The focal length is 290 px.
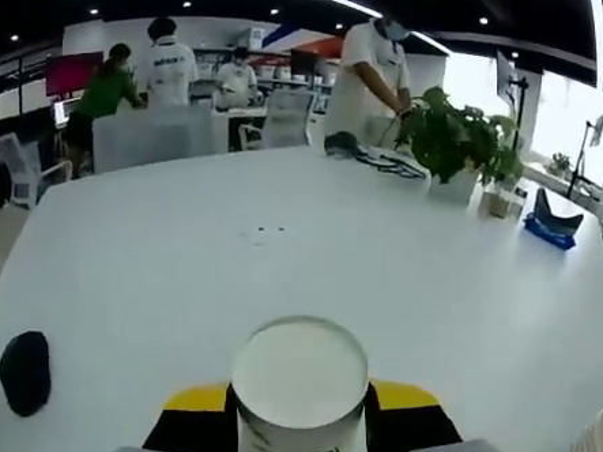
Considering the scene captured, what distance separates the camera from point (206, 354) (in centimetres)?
24.4

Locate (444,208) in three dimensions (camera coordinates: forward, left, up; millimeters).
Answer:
(676, -367, 49)

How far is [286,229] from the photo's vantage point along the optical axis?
492mm

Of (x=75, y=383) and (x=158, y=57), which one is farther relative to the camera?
(x=158, y=57)

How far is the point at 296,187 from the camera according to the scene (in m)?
0.697

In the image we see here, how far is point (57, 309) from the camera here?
253 mm

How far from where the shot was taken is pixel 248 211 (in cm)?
54.1

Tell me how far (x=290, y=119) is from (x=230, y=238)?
6.960 ft

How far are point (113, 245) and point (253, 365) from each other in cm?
41.5

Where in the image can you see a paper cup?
(300, 392)

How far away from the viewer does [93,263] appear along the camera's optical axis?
34.7 cm

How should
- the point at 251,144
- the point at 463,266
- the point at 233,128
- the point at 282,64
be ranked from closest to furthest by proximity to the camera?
the point at 463,266 < the point at 251,144 < the point at 233,128 < the point at 282,64

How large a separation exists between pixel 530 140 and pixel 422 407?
5.690 m

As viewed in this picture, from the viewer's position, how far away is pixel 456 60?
4.616m

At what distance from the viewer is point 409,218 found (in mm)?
589

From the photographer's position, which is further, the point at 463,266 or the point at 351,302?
the point at 463,266

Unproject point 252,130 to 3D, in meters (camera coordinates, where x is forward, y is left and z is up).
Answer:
(2.285, 0.403, 0.803)

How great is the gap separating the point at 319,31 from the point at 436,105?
6117 mm
